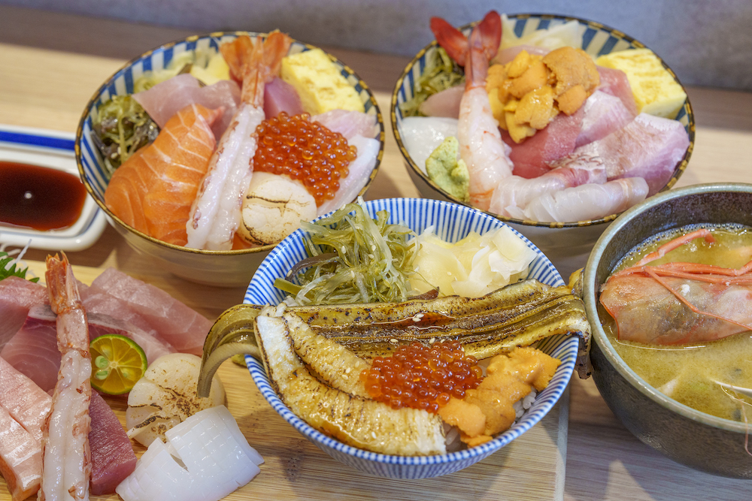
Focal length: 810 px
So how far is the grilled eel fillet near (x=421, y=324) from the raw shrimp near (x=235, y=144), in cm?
13.1 centimeters
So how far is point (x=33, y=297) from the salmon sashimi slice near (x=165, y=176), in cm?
8.3 centimeters
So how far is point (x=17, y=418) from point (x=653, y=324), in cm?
27.0 centimeters
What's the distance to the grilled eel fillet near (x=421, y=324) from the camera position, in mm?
328 millimeters
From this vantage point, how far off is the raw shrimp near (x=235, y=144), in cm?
38.6 centimeters
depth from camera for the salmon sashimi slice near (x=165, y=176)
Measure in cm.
38.5 centimeters
